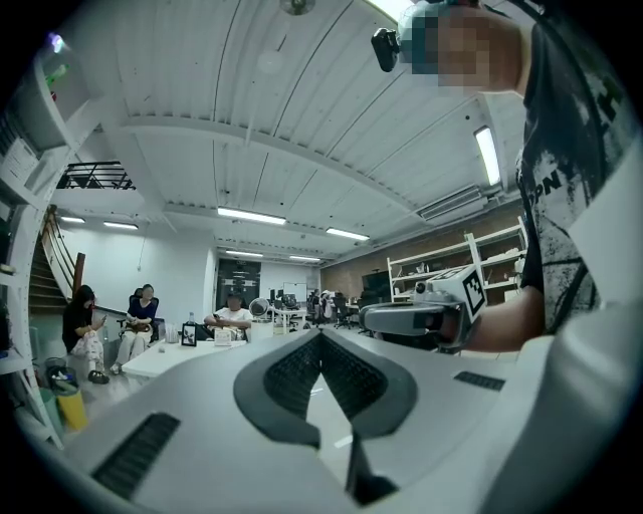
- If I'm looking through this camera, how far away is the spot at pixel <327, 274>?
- 6.20 m
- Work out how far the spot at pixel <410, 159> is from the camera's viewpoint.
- 1.80 m
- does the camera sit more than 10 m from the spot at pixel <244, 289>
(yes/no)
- no
